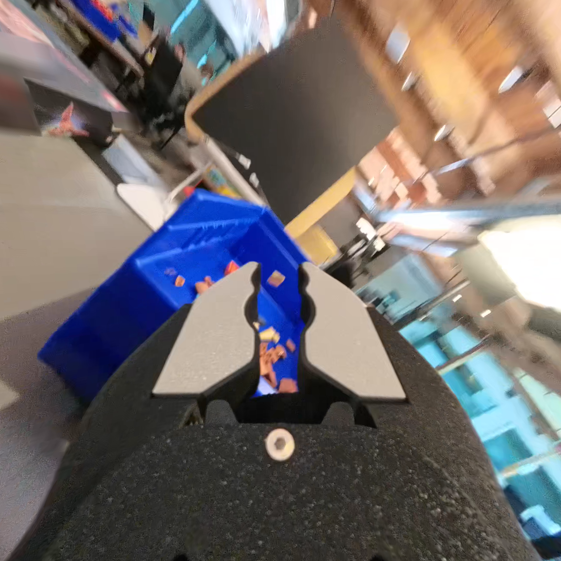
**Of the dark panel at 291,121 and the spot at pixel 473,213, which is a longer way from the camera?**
the spot at pixel 473,213

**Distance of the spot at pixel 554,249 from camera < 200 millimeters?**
nope

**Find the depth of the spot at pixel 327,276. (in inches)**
4.5 inches

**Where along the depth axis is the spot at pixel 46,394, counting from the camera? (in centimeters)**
16.8 centimeters

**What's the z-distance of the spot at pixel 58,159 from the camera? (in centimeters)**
33.2 centimeters

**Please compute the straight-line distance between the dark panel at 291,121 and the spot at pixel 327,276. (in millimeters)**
507 millimeters

